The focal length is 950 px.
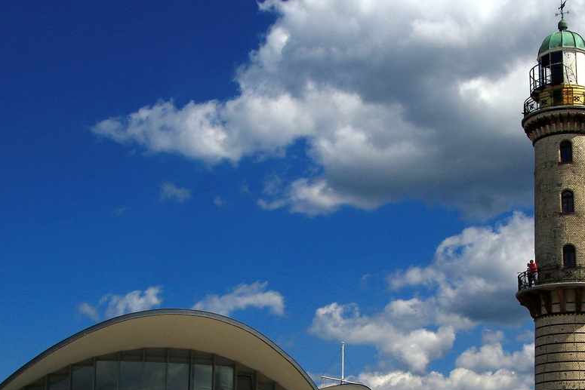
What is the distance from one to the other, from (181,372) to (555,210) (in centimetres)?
1872

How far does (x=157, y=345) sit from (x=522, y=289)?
17.9m

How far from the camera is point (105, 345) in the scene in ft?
137

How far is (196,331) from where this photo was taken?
4163 cm

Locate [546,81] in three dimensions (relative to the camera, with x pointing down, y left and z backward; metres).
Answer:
(-4.33, -9.70, -35.73)

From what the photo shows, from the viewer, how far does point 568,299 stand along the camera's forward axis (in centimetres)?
3145

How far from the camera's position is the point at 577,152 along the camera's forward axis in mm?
33519

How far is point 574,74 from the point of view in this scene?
116ft

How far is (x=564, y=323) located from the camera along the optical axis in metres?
31.6

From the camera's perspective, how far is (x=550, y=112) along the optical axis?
33.9m

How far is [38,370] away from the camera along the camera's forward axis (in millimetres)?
41757

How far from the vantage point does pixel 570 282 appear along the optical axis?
3124cm

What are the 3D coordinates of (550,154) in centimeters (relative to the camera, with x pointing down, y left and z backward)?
(-149, -935, -3377)

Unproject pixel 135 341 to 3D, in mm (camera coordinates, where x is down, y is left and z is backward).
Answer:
(6454, 6840, -42137)
